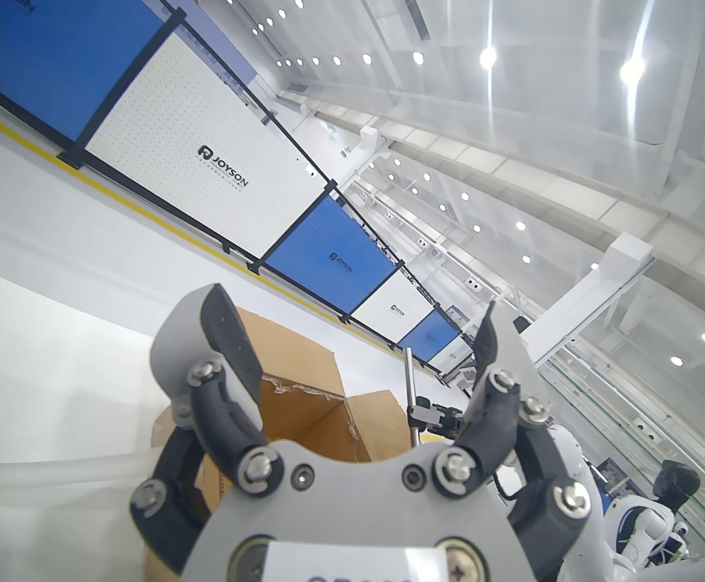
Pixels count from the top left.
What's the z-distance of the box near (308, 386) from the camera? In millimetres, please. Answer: About 511 mm.
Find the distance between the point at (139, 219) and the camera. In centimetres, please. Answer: About 184.3 cm.
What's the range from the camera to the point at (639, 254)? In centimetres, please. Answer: About 498.5 cm.
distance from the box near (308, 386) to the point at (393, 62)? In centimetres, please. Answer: About 1046.8 cm.
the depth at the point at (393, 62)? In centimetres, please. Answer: About 790.7 cm.
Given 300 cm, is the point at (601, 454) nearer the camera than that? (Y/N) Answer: N.
